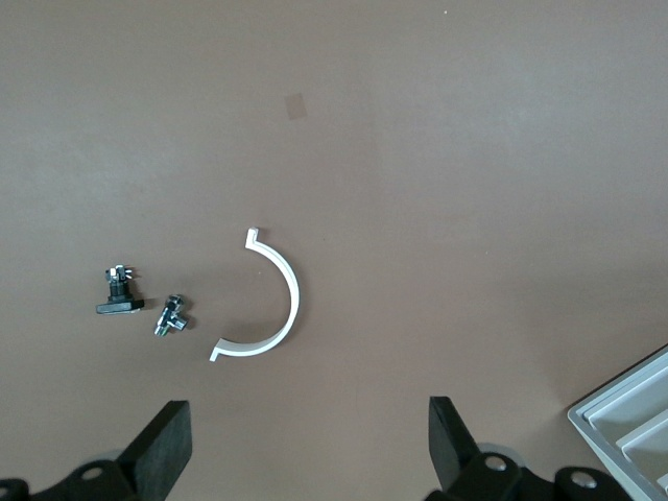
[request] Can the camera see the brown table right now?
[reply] Yes.
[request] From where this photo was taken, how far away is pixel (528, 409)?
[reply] That's 22.6 inches.
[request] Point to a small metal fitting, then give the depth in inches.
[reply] (171, 315), 22.0 inches
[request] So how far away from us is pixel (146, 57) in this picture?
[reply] Approximately 20.2 inches.
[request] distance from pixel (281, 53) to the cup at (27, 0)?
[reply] I can't tell, because I don't see any cup.
